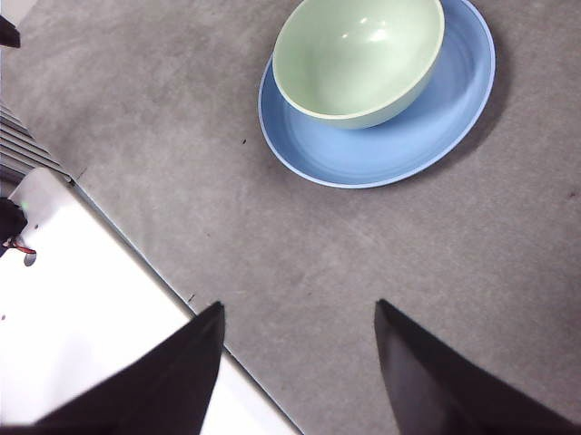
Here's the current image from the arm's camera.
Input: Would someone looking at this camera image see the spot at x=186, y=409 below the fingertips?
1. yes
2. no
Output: 1
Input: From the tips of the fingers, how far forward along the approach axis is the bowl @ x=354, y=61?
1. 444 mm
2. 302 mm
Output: 2
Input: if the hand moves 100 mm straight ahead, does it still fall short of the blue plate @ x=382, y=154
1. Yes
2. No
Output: 1
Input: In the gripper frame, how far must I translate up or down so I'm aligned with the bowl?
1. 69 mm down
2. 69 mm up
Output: 2
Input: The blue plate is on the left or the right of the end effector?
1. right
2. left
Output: 1
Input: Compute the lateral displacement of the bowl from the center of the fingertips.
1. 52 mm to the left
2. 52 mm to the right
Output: 2
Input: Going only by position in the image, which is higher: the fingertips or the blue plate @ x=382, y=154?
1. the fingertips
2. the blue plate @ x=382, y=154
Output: 2
